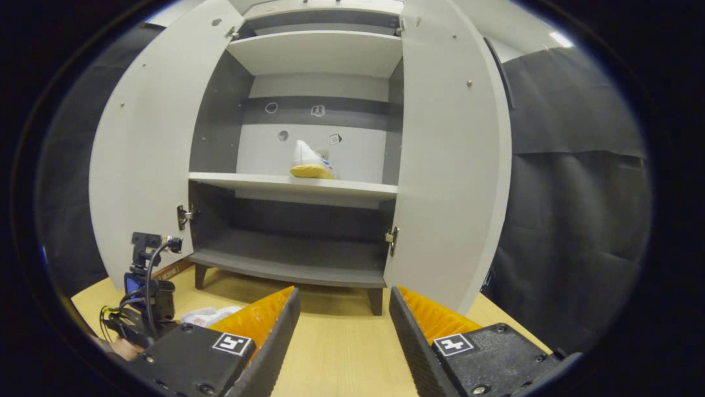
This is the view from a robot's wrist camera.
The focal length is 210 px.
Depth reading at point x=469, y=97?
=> 15.3 centimeters
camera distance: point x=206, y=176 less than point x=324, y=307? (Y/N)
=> Y
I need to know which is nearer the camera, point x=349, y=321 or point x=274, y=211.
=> point x=349, y=321
